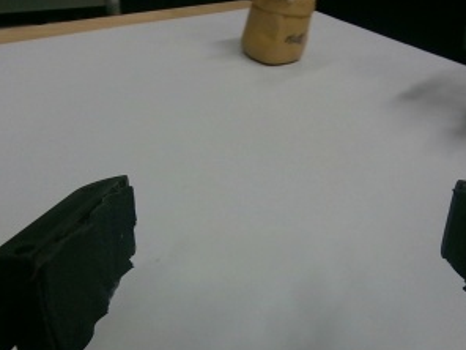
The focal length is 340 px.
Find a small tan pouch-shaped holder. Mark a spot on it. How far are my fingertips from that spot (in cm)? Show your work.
Where the fingertips would meet: pixel (285, 204), depth ~ 11.4 cm
Small tan pouch-shaped holder: pixel (277, 19), depth ~ 38.9 cm
Ahead = object depth - fingertip depth = 38.9 - 11.4 = 27.5 cm
Right of the fingertips ~ 1.5 cm
Down from the fingertips ~ -19.2 cm
Total distance = sqrt(ahead**2 + right**2 + down**2) = sqrt(27.5**2 + 1.5**2 + (-19.2)**2) = 33.6 cm
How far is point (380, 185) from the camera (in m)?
0.273
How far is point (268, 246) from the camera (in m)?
0.207
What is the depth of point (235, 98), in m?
0.345
